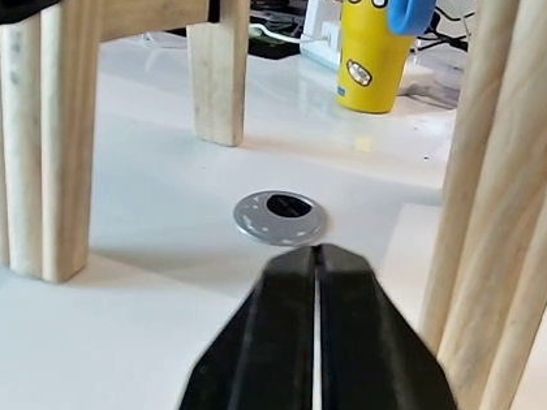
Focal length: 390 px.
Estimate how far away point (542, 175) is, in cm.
10.9
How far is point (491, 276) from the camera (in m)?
0.124
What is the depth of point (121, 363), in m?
0.152
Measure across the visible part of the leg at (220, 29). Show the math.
True size ~ 4.0 cm
Endpoints: (188, 29), (246, 29)
Size in pixels = 246 - 188 = 58 px
